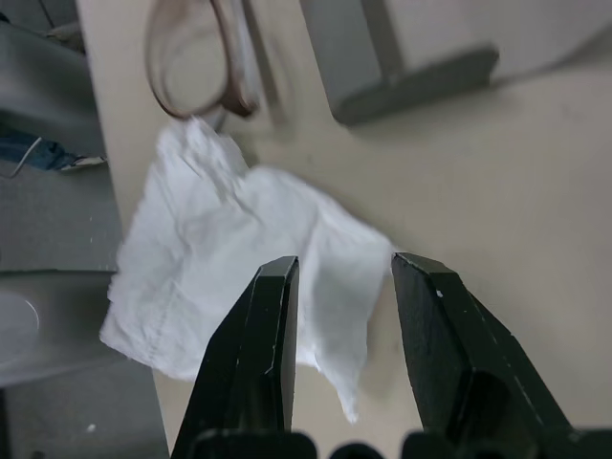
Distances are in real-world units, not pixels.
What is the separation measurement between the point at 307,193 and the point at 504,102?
0.239ft

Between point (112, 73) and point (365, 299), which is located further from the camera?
point (112, 73)

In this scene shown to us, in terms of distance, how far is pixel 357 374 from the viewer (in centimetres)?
11.6

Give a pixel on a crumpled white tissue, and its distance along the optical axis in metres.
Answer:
(240,249), 0.138 metres

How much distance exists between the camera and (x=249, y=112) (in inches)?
5.60

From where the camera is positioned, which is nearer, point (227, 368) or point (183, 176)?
point (227, 368)

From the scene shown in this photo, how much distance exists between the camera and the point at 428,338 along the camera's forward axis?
0.073 m

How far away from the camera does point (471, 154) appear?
0.125 meters

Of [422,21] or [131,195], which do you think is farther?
[131,195]

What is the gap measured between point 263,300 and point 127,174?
0.108 metres

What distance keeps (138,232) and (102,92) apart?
65 millimetres

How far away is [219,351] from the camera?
65 mm

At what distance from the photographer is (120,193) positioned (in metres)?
0.152

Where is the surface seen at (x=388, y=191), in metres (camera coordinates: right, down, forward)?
(0.030, -0.013, 0.131)

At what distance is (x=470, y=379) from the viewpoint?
0.061 meters

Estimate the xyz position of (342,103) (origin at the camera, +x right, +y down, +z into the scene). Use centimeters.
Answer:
(1.4, -4.1, 12.1)

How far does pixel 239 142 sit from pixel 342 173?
4.2 cm

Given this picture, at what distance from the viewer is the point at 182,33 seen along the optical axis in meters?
0.151
